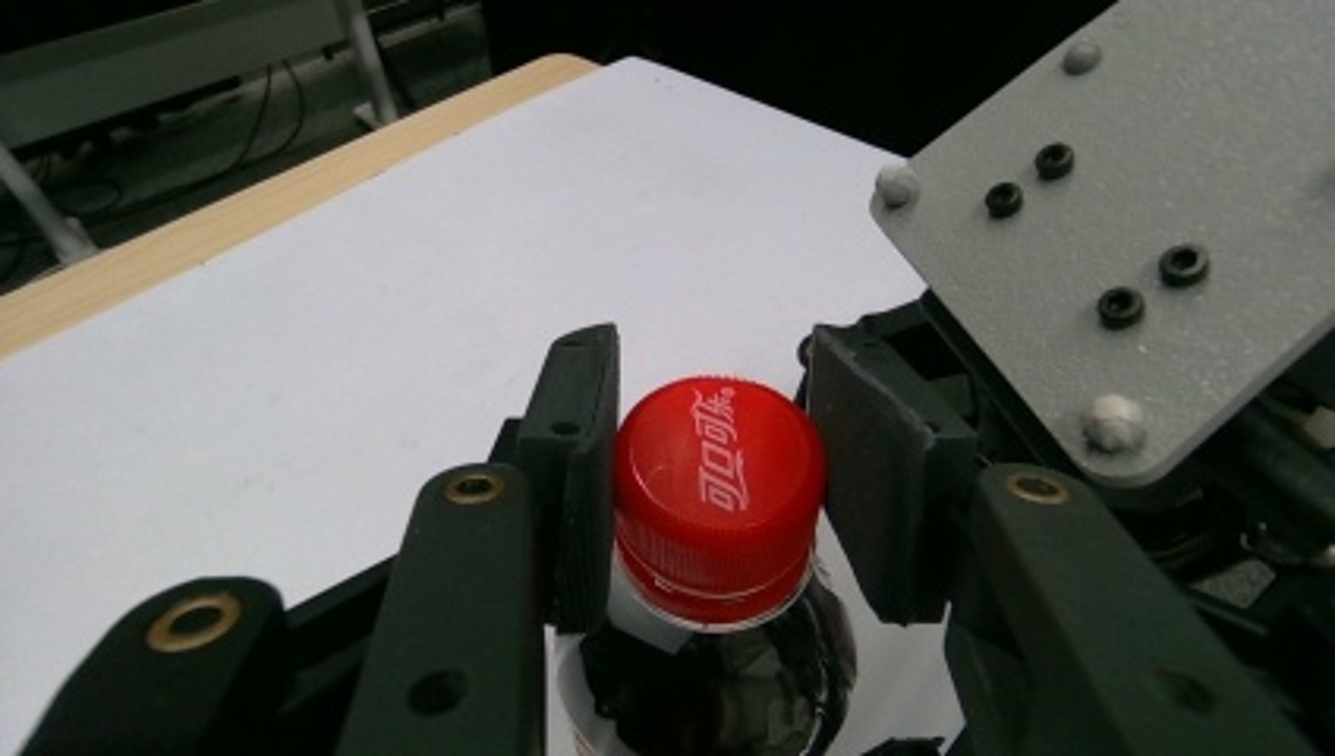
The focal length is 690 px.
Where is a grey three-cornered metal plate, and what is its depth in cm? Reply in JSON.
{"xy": [1188, 105], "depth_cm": 8.6}
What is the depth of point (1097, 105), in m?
0.093
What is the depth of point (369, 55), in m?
1.531
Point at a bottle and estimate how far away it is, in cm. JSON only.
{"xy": [710, 669], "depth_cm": 10.7}
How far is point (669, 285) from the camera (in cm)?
40.7
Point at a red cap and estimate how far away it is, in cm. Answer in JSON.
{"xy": [719, 455], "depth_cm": 9.8}
